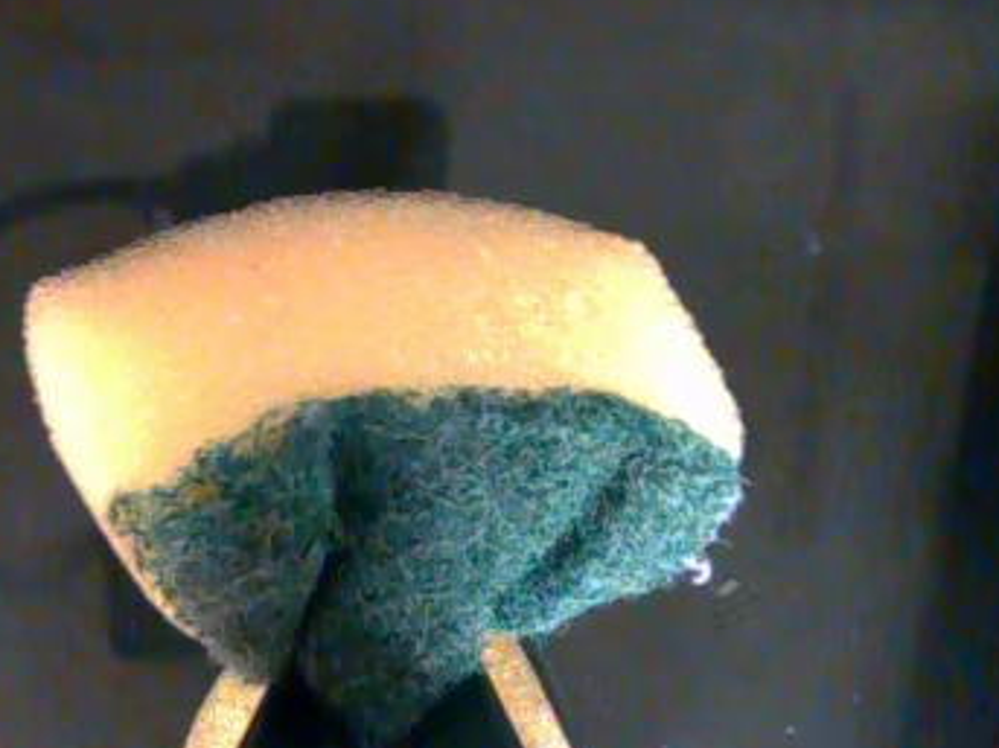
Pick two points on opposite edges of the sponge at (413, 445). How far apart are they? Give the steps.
Physical span ≈ 4.6 cm
Edge pixels: (238, 212), (553, 631)
Span in pixels = √((553 − 238)² + (631 − 212)²) = 524 px
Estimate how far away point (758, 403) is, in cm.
12.8
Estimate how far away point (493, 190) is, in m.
0.12
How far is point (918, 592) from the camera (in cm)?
13.2
